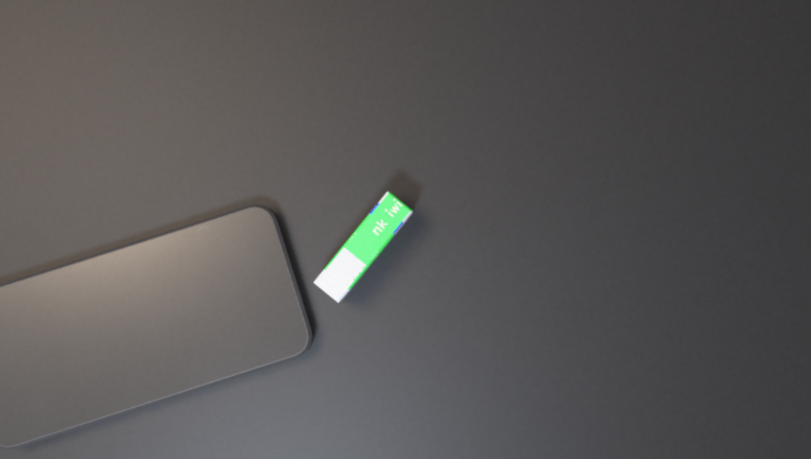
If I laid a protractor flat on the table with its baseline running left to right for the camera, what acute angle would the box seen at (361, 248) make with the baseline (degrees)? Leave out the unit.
51
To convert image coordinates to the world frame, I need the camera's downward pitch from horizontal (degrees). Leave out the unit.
87
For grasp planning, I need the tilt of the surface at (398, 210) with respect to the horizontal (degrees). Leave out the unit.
0
